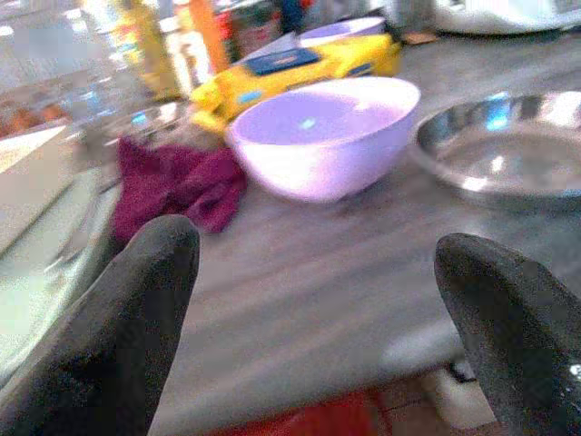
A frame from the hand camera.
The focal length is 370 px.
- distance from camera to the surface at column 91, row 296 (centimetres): 6.4
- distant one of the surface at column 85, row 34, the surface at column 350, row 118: surface at column 85, row 34
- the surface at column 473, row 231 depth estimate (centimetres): 21.9
